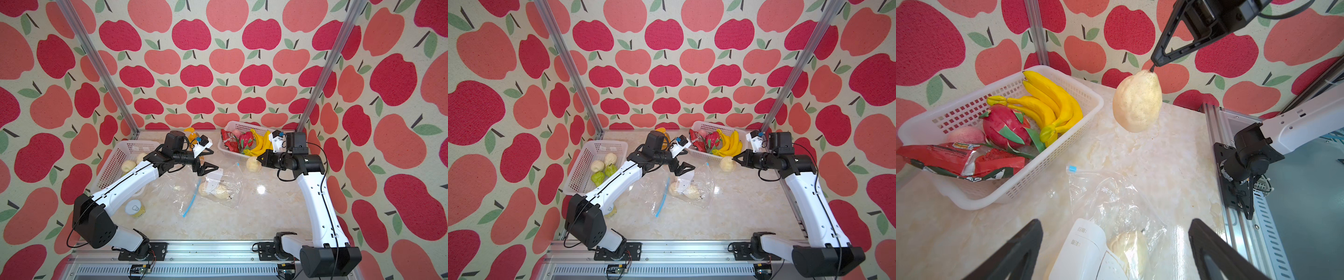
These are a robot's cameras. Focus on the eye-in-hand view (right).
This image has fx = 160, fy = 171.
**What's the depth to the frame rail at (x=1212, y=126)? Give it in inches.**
Approx. 22.9 in

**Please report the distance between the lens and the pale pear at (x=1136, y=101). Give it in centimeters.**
Approx. 19.1 cm

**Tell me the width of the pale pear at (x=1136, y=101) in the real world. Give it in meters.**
Approx. 0.065 m

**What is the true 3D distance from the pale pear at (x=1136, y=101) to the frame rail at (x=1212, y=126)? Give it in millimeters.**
Approx. 512 mm

